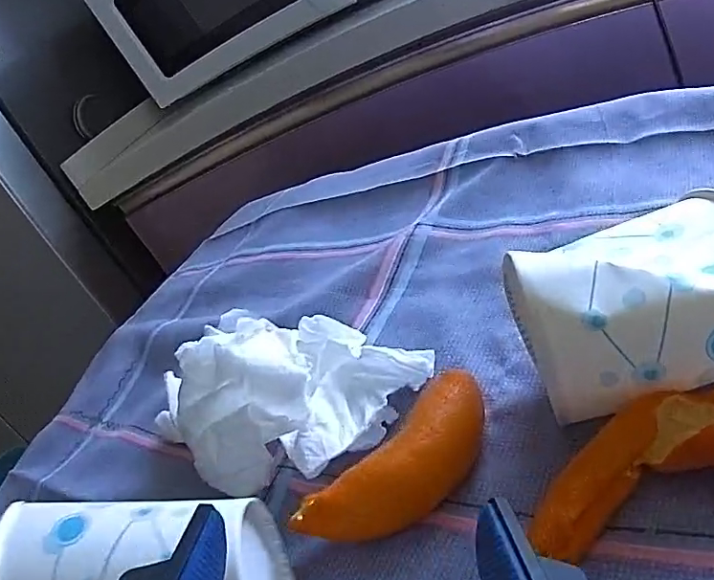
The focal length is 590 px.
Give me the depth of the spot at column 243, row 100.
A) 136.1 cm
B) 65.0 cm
B)
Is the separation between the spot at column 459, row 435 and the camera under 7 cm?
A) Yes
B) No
B)
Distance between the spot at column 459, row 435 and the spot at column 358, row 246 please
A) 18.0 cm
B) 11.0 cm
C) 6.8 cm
A)
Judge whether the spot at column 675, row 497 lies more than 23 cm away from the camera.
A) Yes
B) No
B)
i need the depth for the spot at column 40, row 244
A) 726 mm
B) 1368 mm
A)
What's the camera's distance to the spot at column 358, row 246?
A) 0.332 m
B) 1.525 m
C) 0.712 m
A)
